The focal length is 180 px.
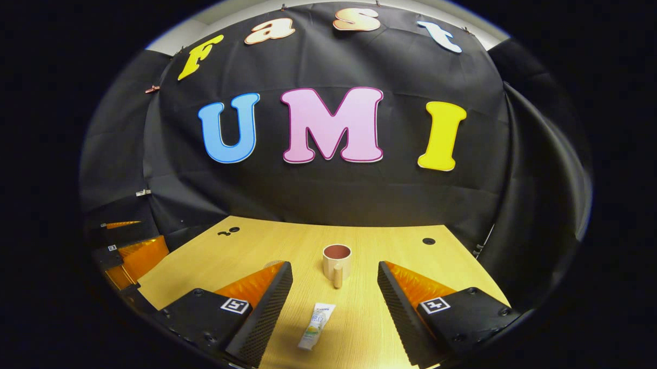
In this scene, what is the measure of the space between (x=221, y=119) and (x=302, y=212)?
0.57m

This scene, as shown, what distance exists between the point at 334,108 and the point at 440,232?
0.72 meters

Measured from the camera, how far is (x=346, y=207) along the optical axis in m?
0.70

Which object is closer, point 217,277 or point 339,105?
point 217,277

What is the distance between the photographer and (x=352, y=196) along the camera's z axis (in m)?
0.68

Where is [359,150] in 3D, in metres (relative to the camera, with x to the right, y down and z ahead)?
(0.110, -0.136, 0.594)

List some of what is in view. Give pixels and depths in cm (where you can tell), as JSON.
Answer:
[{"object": "cream cup", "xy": [337, 261], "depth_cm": 39.1}, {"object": "small white toothpaste tube", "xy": [316, 326]}]

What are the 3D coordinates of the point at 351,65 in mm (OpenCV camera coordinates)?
(77, -479, 477)

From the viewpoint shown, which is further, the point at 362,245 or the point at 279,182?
the point at 279,182

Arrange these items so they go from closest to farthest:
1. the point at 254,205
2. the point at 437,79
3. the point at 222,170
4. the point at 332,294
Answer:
the point at 332,294 < the point at 437,79 < the point at 222,170 < the point at 254,205

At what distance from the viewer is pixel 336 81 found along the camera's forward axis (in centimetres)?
50.7

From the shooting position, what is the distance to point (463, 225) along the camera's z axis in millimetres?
648

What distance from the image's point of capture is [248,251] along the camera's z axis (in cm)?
55.5

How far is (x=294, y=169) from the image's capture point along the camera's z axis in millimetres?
647

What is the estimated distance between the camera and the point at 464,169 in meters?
0.56

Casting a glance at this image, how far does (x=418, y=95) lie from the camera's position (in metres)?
0.49

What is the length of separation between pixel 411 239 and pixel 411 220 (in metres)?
0.11

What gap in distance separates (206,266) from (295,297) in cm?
34.6
